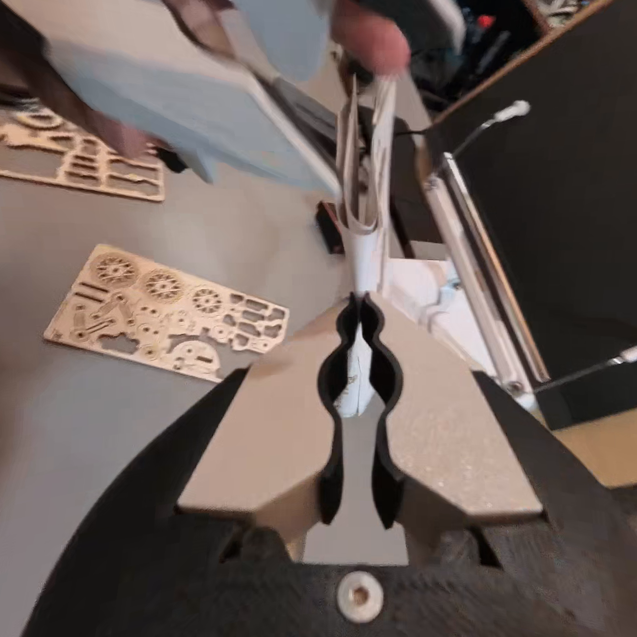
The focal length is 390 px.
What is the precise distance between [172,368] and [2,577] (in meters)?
0.15

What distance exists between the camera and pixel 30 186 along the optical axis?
0.34 metres

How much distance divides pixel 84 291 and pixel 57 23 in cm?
26.8

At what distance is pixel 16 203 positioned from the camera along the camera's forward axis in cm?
33.4

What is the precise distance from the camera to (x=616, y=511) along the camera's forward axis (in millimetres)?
58

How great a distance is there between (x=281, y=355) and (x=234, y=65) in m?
0.06

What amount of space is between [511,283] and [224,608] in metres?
0.30

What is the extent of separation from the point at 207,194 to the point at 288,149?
1.162 feet

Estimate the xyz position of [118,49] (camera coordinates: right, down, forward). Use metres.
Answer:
(-0.039, -0.054, 0.084)

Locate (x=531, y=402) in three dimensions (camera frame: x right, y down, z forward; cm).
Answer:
(15.9, 6.3, 26.7)

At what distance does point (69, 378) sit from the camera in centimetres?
29.1

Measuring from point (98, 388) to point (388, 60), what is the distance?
0.28 m

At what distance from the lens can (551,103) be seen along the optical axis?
29.2cm

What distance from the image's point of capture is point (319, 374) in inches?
3.69

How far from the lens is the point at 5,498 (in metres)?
0.25

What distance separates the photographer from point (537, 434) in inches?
2.85

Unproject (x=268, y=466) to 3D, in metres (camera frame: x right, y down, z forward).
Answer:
(-0.009, 0.028, 0.072)

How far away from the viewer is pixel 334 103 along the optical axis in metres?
0.59
